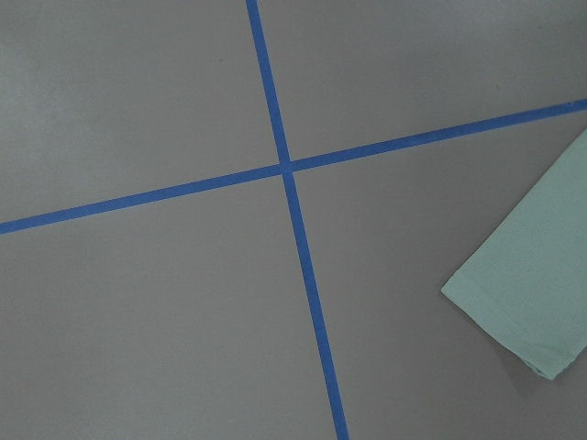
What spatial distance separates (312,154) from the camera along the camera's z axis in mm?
390

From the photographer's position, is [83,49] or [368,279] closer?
[368,279]

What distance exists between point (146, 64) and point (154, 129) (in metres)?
0.064

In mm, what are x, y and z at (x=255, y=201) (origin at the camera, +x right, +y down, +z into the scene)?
(-35, -19, 388)

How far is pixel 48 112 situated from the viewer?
401 millimetres

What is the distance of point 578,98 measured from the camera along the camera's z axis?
38.7 centimetres

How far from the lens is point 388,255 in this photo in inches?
15.00

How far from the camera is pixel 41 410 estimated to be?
38.1cm

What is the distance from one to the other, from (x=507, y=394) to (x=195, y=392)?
0.894ft

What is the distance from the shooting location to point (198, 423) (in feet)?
1.235

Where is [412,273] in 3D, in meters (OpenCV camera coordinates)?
(0.105, 0.045, 0.379)

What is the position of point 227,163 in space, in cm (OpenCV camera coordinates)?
(-6.1, -5.4, 39.2)

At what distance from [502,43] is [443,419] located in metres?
0.343

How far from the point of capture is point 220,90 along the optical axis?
15.65 inches

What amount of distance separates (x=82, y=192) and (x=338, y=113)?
24.8 centimetres

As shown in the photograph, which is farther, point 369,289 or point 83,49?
point 83,49

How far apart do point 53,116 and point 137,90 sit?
3.25 inches

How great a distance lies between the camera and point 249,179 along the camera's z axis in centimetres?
39.0

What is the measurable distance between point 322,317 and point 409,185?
0.142 metres

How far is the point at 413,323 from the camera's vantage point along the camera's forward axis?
1.233ft
